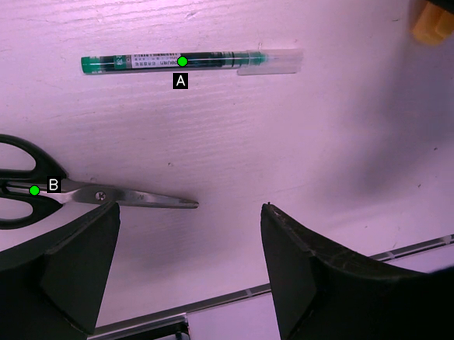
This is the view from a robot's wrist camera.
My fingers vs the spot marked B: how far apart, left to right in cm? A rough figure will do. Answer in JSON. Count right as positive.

{"right_cm": -10}

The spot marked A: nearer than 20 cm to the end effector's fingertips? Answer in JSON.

{"answer": true}

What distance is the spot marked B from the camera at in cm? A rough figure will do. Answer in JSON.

{"answer_cm": 20}

